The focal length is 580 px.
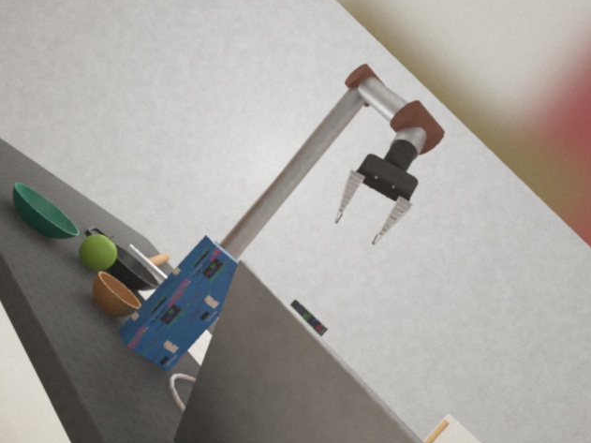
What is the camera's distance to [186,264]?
0.788m

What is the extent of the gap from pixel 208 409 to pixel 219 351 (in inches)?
2.25

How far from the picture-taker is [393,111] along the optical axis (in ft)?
3.783

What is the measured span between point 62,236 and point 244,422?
0.528 metres

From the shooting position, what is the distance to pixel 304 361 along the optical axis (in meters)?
0.452

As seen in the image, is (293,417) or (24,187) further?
(24,187)

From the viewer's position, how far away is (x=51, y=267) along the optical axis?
0.800 metres

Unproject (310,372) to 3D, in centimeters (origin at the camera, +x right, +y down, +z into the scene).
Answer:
(1.1, 11.6, 44.3)

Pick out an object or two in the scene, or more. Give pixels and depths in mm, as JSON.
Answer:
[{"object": "box", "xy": [182, 305], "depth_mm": 783}, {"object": "hammer", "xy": [151, 262], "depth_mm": 1266}, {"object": "bowl", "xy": [110, 299], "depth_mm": 795}]

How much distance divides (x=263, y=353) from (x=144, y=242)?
1201 millimetres

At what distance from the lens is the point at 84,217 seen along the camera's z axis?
126.5 cm

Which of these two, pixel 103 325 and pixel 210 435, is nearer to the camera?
pixel 210 435

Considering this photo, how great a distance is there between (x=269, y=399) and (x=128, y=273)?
1.928 feet

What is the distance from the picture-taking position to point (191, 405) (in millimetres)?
588

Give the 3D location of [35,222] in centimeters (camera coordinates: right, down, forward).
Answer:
(-39.7, 0.1, 86.2)

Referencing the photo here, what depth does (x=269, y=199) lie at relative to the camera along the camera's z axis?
1.303m

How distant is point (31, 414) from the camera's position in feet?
5.618

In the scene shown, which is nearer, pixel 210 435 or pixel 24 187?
pixel 210 435
